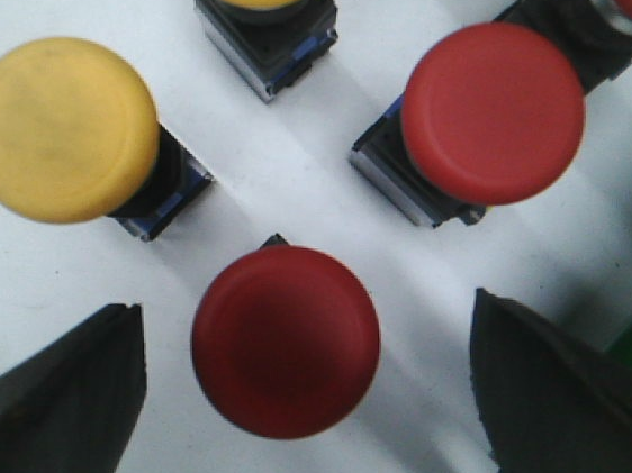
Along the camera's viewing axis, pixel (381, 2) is 19.1 centimeters out.
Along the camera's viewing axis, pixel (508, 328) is 10.6 centimeters out.
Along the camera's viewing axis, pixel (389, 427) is 18.7 centimeters out.
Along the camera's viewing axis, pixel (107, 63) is 11.0 centimeters out.
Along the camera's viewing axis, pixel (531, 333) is 9.8 centimeters out.
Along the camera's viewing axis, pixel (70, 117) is 10.9 centimeters out.
